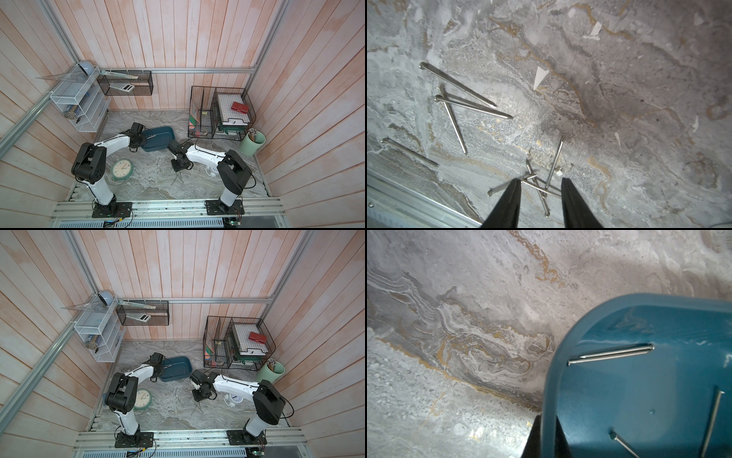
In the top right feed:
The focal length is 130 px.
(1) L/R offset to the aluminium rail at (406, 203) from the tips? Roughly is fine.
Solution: 225 millimetres to the left
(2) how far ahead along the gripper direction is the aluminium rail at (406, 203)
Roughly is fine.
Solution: 60 millimetres
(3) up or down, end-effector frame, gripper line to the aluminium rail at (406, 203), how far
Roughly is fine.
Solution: 128 millimetres down
